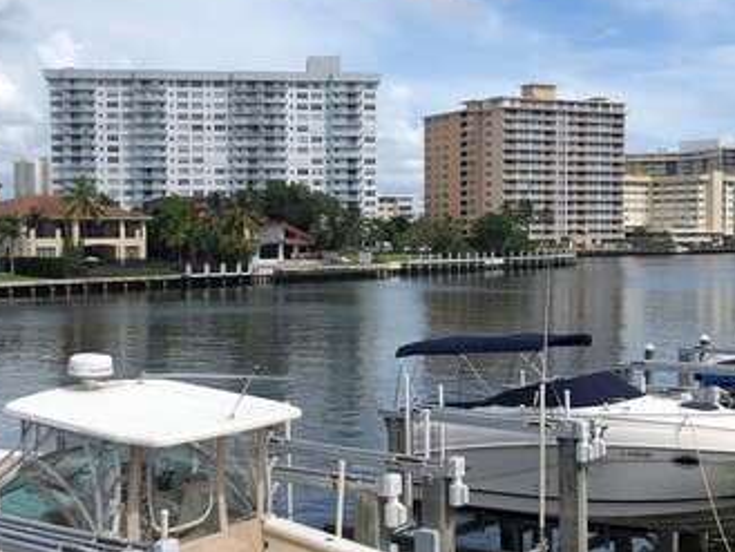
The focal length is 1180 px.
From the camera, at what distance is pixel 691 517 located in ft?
55.2

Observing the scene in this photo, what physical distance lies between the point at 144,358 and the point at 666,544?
127ft

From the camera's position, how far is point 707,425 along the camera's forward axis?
17.0m

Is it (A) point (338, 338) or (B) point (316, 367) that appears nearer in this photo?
(B) point (316, 367)

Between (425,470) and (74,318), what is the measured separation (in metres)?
65.2

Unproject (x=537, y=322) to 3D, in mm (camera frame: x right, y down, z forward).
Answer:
(9932, 2763, 69058)

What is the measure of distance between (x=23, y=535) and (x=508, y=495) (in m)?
9.80

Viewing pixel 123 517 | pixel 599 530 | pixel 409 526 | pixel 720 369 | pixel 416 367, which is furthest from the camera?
pixel 416 367

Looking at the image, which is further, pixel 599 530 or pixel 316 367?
pixel 316 367

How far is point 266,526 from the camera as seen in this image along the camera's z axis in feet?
39.6

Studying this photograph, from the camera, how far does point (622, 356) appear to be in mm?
52911

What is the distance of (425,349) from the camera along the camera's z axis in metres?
20.6

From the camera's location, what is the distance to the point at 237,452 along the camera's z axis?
39.2 feet

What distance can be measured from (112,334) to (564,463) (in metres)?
53.4

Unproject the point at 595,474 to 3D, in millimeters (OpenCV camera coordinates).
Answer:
(3350, 2928, 17315)

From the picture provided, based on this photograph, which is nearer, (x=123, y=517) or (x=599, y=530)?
(x=123, y=517)

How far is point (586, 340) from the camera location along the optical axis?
22001 mm

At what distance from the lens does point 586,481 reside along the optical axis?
15.7 metres

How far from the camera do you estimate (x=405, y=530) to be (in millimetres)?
15207

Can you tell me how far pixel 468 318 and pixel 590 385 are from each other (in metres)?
56.5

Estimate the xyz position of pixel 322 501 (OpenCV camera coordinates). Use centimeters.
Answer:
(-90, 454, 2369)

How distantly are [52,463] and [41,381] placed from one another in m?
33.9

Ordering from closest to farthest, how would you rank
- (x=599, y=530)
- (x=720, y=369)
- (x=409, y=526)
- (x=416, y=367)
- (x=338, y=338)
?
1. (x=409, y=526)
2. (x=599, y=530)
3. (x=720, y=369)
4. (x=416, y=367)
5. (x=338, y=338)
